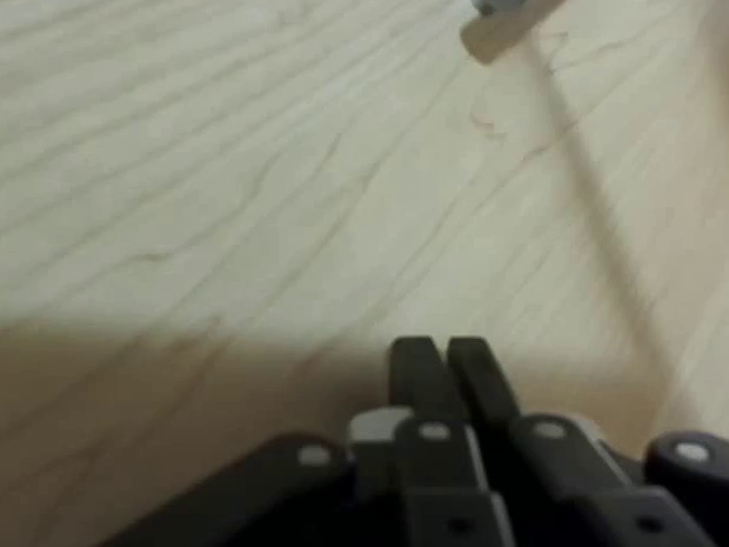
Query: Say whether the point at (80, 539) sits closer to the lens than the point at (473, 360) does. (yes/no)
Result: yes
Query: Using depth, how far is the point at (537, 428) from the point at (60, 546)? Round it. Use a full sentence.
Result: The actual distance between the point at (537, 428) and the point at (60, 546) is close to 3 inches.
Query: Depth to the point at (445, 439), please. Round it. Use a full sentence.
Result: The camera is separated from the point at (445, 439) by 5 inches.
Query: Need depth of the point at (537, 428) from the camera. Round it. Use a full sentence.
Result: The distance from the camera to the point at (537, 428) is 5 inches.
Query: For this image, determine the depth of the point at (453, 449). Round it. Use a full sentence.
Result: Along the camera's viewing axis, the point at (453, 449) is 5 inches out.
